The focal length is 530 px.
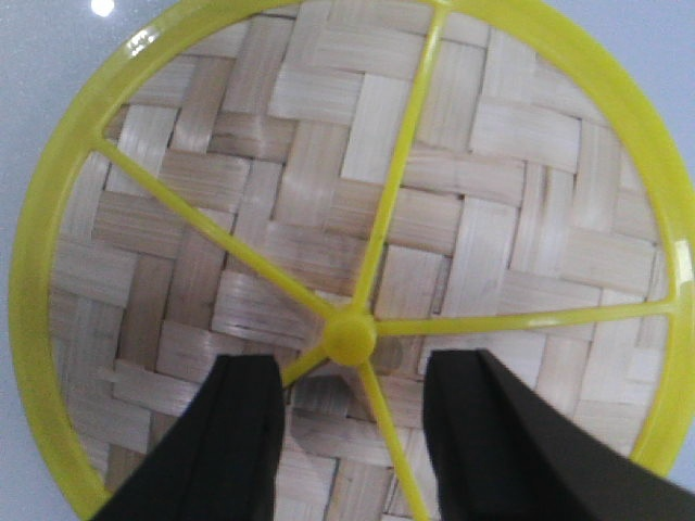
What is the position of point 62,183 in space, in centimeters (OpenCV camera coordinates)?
(-8.7, -2.0, 16.6)

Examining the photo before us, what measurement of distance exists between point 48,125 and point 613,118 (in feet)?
0.605

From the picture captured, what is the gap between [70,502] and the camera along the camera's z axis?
0.172 m

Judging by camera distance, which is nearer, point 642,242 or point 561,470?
point 561,470

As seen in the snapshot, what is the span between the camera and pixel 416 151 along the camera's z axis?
15.1cm

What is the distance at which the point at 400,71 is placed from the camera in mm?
155

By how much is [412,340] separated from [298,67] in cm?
8.5

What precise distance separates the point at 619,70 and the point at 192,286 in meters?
0.143

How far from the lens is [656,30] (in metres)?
0.183

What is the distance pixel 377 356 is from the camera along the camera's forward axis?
0.482 ft

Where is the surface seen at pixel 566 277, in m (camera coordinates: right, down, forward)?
(0.064, 0.008, 0.154)

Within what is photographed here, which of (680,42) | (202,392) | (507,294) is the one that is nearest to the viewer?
(202,392)

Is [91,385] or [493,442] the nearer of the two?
[493,442]

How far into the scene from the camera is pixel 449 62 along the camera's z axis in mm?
157

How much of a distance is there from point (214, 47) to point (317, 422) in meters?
0.115

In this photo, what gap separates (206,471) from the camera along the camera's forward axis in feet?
0.250

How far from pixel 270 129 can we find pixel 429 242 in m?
0.056

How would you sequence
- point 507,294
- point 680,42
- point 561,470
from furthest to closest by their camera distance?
point 680,42 > point 507,294 > point 561,470

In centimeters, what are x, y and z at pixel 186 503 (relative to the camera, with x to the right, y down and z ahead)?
(-2.1, 3.3, 7.0)

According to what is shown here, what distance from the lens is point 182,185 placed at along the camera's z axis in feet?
0.512

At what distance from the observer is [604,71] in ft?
0.534

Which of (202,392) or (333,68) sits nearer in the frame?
(202,392)

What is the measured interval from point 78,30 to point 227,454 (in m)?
0.167
